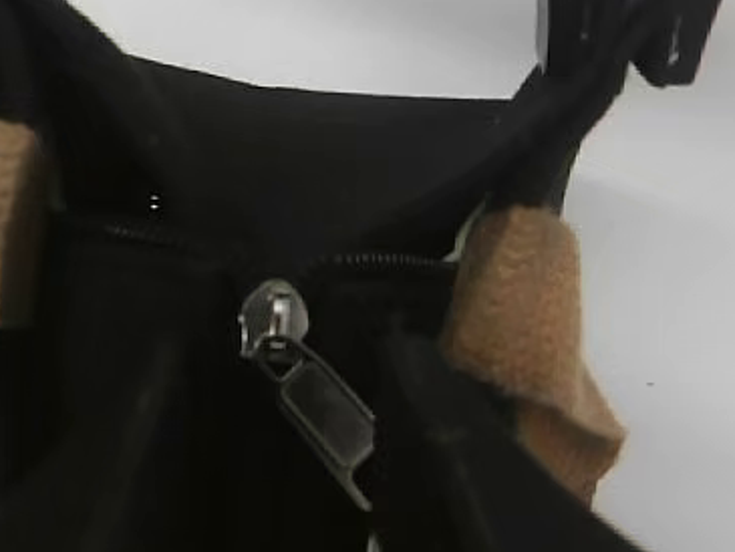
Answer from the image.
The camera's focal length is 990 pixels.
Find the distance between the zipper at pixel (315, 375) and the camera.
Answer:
4.7 in
